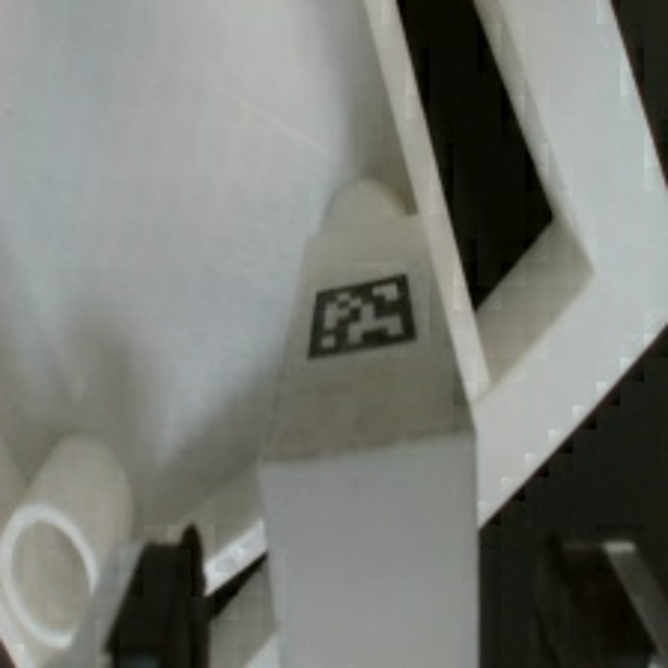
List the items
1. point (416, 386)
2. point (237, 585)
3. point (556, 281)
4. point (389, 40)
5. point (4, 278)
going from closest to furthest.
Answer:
point (416, 386)
point (389, 40)
point (556, 281)
point (4, 278)
point (237, 585)

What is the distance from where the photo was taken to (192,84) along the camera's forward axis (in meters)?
0.14

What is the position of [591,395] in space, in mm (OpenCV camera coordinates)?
(72, 11, 135)

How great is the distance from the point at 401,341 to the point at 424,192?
0.147ft

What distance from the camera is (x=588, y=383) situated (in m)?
0.14

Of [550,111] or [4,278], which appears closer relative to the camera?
[550,111]

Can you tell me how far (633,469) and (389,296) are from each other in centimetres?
12.3

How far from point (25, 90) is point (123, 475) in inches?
3.09

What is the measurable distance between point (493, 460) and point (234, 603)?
103 millimetres

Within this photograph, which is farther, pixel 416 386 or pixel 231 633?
pixel 231 633

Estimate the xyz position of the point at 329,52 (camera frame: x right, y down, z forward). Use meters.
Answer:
(-0.003, -0.046, 0.139)

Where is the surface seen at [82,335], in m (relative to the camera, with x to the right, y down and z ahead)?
(-0.088, 0.001, 0.162)

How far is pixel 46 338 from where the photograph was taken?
163 mm

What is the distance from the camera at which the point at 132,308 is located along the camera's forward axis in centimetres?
15.9

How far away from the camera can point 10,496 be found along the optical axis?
0.554 feet

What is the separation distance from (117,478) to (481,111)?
14.2 centimetres

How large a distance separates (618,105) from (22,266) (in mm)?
181

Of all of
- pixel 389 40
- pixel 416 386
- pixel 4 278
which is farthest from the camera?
pixel 4 278

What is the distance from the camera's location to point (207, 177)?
14.8cm

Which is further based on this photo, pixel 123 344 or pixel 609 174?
pixel 123 344

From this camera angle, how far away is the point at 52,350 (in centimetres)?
16.4

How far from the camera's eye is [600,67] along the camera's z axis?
117mm

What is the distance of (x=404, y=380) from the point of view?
0.248 ft
